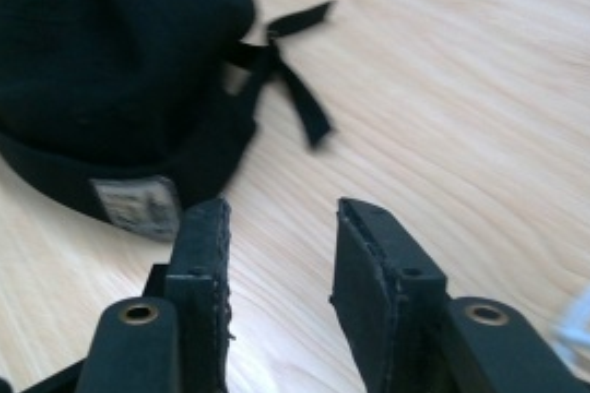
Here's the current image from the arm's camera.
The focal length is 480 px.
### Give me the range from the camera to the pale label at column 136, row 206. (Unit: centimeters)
About 20.1 centimeters.

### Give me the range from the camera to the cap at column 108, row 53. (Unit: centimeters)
About 20.0 centimeters.

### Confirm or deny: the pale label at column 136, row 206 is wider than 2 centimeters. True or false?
True.

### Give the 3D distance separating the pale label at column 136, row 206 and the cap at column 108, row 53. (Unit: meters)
About 0.066 meters.

